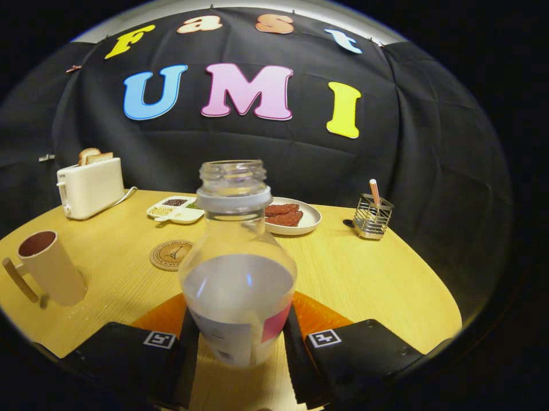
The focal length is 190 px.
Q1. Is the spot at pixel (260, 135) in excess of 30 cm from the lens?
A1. yes

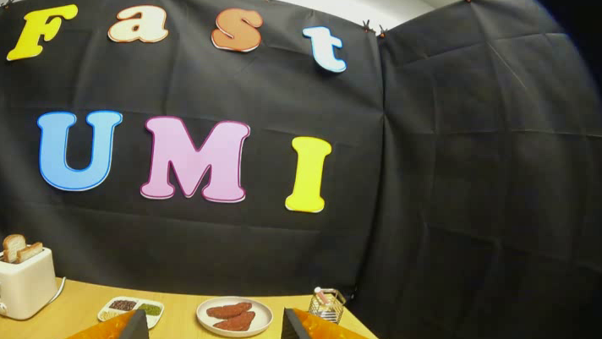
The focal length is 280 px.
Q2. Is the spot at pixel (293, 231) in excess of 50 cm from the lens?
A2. yes

